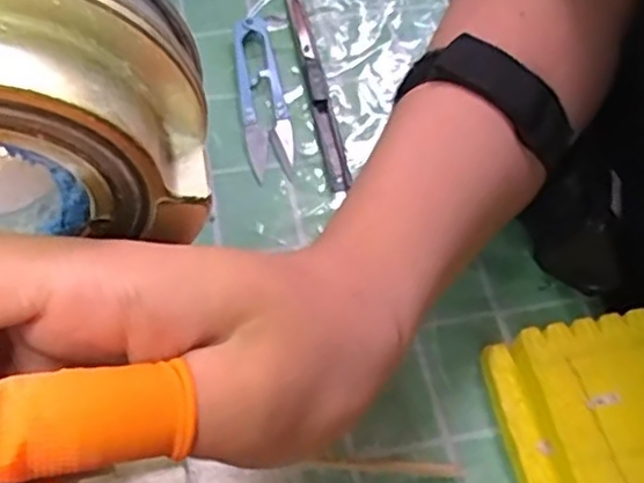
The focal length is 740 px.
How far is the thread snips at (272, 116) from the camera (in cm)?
39.1
